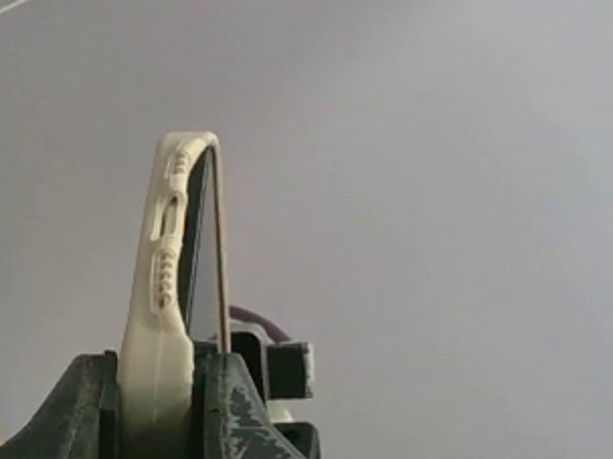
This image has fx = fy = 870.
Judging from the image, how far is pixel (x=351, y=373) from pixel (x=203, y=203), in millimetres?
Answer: 716 mm
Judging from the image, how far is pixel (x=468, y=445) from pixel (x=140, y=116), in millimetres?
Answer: 471 mm
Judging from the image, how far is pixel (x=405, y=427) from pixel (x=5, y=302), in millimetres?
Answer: 425 mm
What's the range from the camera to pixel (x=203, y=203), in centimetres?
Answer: 15.5 cm
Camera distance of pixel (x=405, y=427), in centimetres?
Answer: 84.1 cm
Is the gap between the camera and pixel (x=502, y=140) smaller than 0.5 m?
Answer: No
